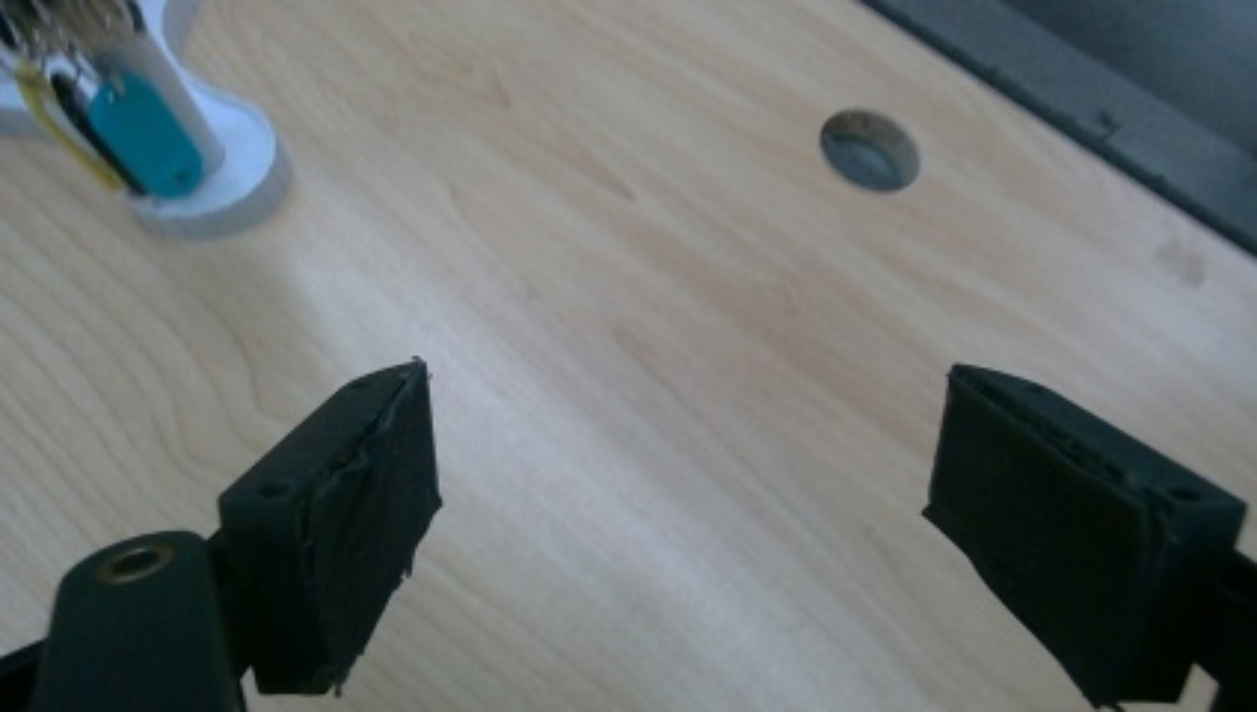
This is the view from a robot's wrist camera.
How wide does the blue tag measure?
=> Around 2.2cm.
The blue tag — real length?
=> Around 4.7cm.
I'm trying to figure out if the white stand or the blue tag is closer to the camera. Which?
=> The blue tag.
